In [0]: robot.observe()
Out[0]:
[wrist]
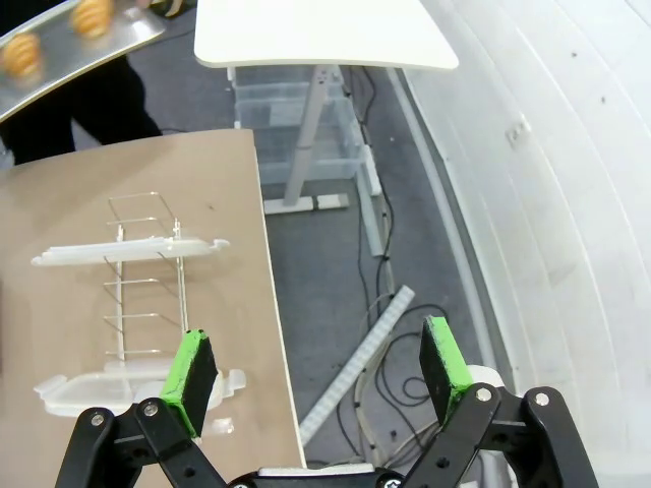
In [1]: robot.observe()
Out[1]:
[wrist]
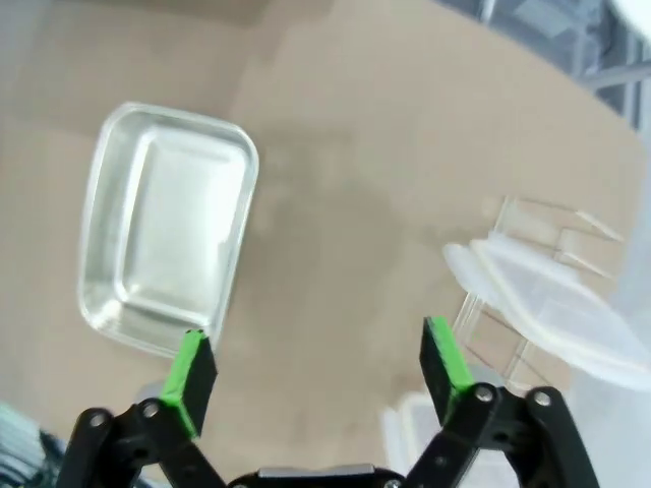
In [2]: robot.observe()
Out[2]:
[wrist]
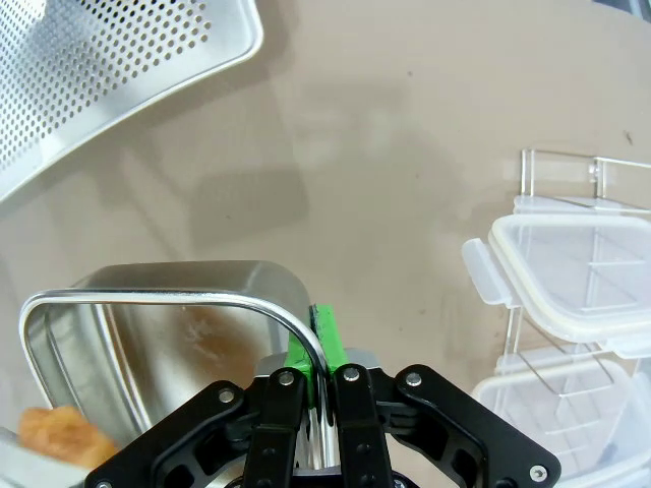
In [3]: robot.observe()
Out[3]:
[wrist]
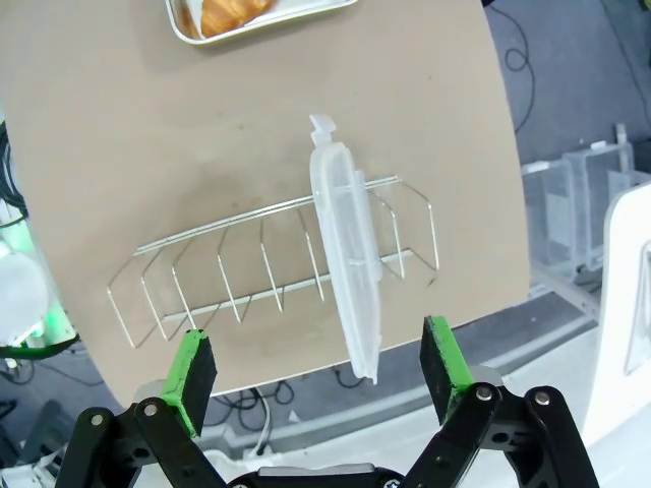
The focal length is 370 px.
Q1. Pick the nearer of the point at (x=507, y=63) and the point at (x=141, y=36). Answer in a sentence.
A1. Between the point at (x=507, y=63) and the point at (x=141, y=36), the lens is nearest to the point at (x=141, y=36).

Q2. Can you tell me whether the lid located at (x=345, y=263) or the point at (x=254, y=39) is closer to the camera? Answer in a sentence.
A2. The nearer to the camera, of the lid located at (x=345, y=263) and the point at (x=254, y=39), is the lid located at (x=345, y=263).

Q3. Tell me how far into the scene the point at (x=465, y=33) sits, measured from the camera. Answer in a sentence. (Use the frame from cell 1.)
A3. From where the picture was taken, the point at (x=465, y=33) is about 11.9 inches away.

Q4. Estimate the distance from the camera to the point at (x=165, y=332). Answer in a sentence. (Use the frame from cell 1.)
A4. The distance from the camera to the point at (x=165, y=332) is 12.9 inches.

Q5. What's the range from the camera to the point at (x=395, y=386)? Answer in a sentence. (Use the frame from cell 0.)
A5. The point at (x=395, y=386) sits 54.5 inches from the camera.

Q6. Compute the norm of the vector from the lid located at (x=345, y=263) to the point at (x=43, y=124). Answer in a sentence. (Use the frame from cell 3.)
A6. A string stretched from the lid located at (x=345, y=263) to the point at (x=43, y=124) would measure 15.2 inches.

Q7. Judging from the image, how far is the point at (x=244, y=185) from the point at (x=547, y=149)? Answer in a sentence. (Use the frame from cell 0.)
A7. The point at (x=244, y=185) and the point at (x=547, y=149) sit about 41.8 inches from each other.

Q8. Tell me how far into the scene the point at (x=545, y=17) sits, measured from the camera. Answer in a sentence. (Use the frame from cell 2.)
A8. The point at (x=545, y=17) sits 9.8 inches from the camera.

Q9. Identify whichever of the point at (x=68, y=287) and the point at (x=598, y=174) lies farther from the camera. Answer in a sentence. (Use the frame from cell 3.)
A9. Of the point at (x=68, y=287) and the point at (x=598, y=174), the one farther from the camera is the point at (x=598, y=174).

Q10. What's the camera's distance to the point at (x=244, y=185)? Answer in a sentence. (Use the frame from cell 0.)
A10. The distance from the camera to the point at (x=244, y=185) is 21.3 inches.

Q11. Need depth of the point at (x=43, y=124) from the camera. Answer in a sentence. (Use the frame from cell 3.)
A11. Relative to the camera, the point at (x=43, y=124) sits at a depth of 12.8 inches.

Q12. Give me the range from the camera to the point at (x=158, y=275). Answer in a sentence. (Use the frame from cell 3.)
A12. The camera is separated from the point at (x=158, y=275) by 15.5 inches.

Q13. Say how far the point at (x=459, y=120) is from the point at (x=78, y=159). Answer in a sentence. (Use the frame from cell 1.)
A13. The vector from the point at (x=459, y=120) to the point at (x=78, y=159) has a length of 14.3 inches.

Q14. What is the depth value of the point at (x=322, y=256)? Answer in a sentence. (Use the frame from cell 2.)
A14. The point at (x=322, y=256) has a depth from the camera of 12.8 inches.

